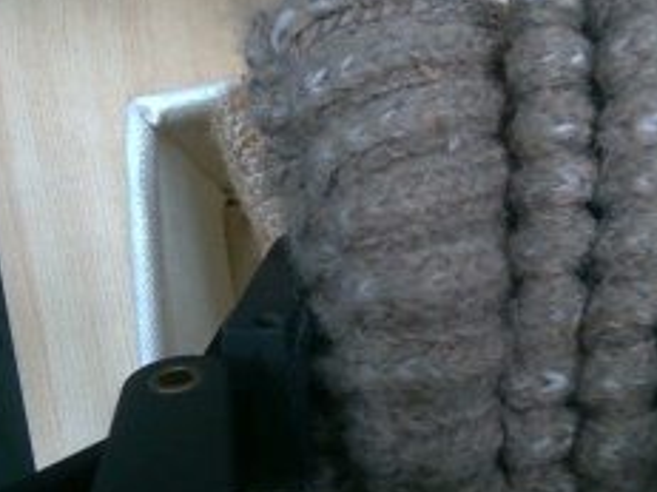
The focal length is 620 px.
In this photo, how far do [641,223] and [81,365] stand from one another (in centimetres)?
19.7

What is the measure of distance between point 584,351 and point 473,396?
1.6 cm

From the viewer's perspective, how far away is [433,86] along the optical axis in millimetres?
76

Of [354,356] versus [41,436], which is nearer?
[354,356]

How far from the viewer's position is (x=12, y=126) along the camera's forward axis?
22.8cm

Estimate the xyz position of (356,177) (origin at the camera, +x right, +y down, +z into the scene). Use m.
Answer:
(0.004, -0.008, 0.075)

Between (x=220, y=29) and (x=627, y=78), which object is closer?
(x=627, y=78)

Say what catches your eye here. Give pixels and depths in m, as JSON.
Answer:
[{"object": "folded wool knit", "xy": [479, 243], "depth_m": 0.075}]

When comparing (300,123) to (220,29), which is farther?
(220,29)

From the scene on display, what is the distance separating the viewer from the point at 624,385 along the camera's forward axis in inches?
2.86

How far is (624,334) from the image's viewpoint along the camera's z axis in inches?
2.87

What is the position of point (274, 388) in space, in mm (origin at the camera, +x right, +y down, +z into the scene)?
(-6, 17, 75)

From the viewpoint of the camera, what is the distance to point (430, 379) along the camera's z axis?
0.239ft

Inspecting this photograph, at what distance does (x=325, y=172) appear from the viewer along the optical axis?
7.7 centimetres

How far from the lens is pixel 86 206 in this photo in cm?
22.6

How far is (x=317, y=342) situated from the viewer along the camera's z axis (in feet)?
0.266
